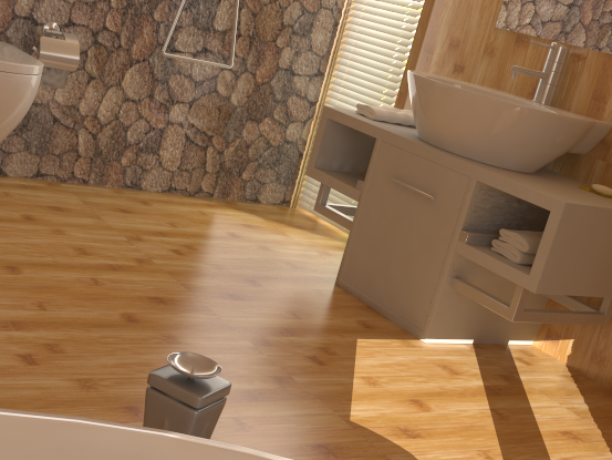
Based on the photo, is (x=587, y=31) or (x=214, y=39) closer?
(x=587, y=31)

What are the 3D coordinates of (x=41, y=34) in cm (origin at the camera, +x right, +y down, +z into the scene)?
(-98, -72, 356)

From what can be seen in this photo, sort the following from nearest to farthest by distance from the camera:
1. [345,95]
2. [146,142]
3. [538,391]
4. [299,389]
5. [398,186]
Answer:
[299,389]
[538,391]
[398,186]
[146,142]
[345,95]

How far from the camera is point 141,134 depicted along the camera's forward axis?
3.93 meters

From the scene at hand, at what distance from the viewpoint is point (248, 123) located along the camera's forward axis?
166 inches

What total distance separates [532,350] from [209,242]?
1173mm

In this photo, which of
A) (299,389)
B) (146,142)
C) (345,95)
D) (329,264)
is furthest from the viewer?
(345,95)

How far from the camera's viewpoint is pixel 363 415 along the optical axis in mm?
2430

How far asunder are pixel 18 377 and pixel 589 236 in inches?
64.1

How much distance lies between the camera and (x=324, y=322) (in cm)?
304

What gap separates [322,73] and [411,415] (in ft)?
7.12

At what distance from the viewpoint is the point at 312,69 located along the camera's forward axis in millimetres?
4306

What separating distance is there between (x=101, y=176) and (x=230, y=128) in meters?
0.61

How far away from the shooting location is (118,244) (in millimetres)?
3235

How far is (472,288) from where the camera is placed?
3.02m

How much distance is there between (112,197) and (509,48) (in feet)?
5.21

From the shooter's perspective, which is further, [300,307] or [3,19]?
[3,19]

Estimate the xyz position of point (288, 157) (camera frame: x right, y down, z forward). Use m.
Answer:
(-0.08, -0.32, 4.39)

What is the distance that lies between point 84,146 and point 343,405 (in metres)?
1.83

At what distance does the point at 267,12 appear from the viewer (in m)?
4.08

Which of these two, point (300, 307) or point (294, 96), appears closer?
point (300, 307)

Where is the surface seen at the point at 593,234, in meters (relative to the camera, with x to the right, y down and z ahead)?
(0.80, 0.01, 2.85)

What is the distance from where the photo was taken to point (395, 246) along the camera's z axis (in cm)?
325
